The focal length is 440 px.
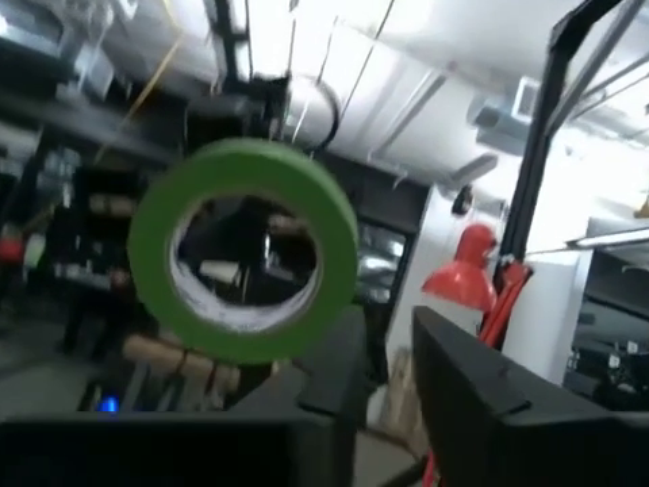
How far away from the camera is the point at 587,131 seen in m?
3.06

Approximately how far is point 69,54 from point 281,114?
5275mm

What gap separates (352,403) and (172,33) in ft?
14.92

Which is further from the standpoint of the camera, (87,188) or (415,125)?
(415,125)

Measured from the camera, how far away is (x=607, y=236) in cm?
328.8

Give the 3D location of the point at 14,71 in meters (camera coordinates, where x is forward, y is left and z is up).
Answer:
(4.668, 3.186, 1.774)

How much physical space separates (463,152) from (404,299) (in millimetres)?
1878

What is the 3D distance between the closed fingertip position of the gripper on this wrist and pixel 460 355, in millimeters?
34

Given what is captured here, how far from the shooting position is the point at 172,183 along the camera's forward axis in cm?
22.1

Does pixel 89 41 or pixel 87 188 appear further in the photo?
pixel 89 41

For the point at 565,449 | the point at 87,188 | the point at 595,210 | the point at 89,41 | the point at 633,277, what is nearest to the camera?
the point at 565,449

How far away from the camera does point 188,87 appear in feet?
16.07

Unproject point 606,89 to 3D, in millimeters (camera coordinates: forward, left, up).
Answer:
(2719, -1828, 994)

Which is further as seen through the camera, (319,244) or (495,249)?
(495,249)

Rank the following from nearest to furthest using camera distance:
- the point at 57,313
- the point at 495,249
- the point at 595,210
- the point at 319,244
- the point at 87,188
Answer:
the point at 319,244 → the point at 87,188 → the point at 495,249 → the point at 595,210 → the point at 57,313

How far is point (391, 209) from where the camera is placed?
534.1 centimetres

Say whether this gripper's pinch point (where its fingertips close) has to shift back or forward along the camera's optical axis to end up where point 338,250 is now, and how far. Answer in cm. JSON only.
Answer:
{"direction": "forward", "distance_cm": 11.5}

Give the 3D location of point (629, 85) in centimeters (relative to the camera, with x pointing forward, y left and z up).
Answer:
(260.9, -190.4, 98.3)

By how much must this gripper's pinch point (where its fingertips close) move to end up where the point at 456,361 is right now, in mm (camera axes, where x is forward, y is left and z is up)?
(-35, -6, 0)

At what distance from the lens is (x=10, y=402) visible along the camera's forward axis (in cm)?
294.1

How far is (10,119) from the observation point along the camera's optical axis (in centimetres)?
459.9

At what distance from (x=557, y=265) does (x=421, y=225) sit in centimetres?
160.5

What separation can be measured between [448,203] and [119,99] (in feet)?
12.69

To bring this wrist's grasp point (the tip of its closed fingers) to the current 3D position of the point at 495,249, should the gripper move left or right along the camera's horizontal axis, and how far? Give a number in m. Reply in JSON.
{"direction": "right", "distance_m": 0.264}

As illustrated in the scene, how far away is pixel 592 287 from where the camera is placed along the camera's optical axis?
16.802ft

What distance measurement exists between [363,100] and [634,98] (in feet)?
6.99

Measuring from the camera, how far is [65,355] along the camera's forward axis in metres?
3.98
